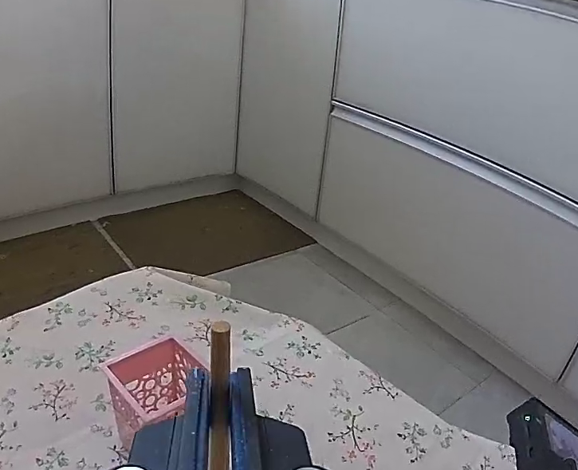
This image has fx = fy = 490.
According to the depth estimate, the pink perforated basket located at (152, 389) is 16.6 inches from the camera.
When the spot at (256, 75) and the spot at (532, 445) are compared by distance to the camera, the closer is the spot at (532, 445).
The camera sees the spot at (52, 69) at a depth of 41.2 inches.
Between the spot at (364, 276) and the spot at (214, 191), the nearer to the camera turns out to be the spot at (364, 276).
